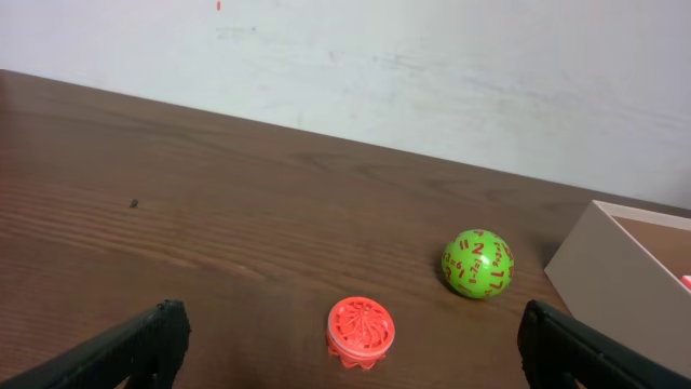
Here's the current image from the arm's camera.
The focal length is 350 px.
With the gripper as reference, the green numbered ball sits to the right.
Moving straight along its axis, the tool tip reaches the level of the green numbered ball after 18.9 cm.
